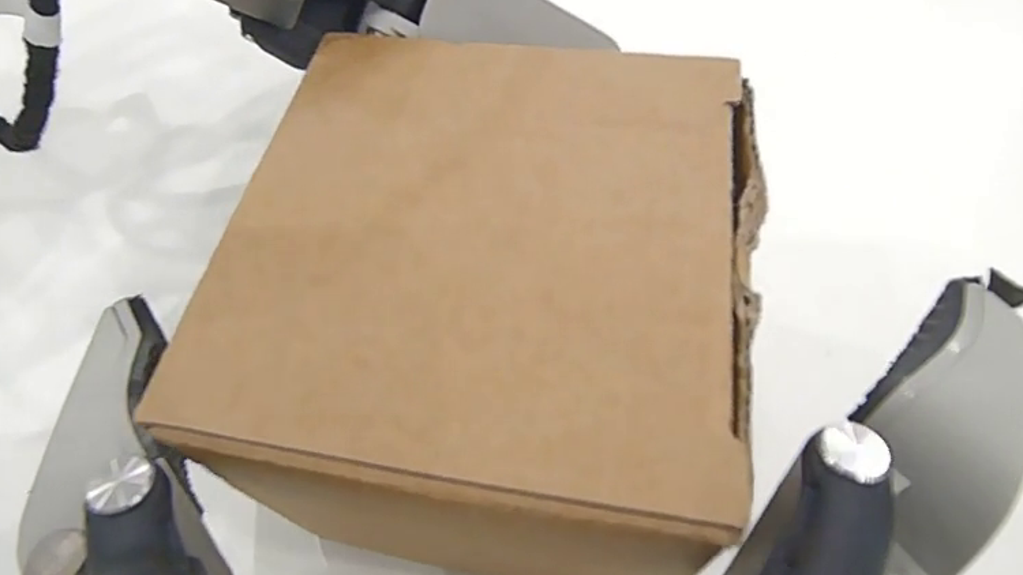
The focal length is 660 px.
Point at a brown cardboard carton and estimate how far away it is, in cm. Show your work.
Pixel: (465, 330)
Endpoints: (193, 295), (751, 338)
Span in the image = √((751 − 193)² + (338 − 295)²) = 560 px
Real span ≈ 7.9 cm
Distance = focal length × real span ÷ span in the image = 660 × 7.9 ÷ 560 = 9.3 cm
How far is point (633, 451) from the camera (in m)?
0.078
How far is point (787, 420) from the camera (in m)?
0.162
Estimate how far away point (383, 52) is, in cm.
11.9
